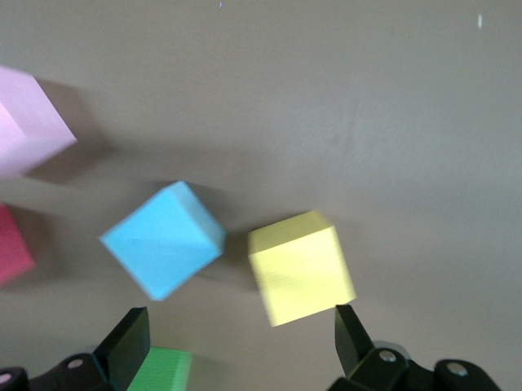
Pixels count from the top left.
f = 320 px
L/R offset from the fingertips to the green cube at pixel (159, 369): Left: 7.9 cm.
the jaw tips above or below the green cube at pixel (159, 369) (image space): Above.
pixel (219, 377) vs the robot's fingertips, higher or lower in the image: Lower.
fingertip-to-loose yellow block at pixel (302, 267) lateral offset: Right: 4.0 cm.
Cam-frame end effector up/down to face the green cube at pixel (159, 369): Down.
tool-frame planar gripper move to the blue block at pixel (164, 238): Left: 5.9 cm; up: 2.3 cm.
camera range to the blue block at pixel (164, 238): 22.5 cm.
